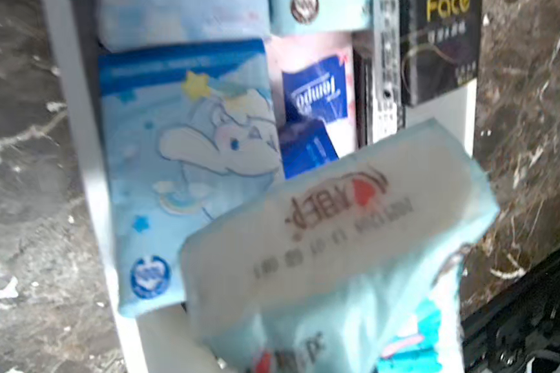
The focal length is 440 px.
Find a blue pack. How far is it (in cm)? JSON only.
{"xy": [193, 157], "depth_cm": 12.5}
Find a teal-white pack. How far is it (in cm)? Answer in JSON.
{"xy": [309, 272], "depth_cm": 6.9}
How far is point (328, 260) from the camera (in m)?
0.070
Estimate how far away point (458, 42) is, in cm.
17.7
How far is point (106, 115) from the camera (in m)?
0.126
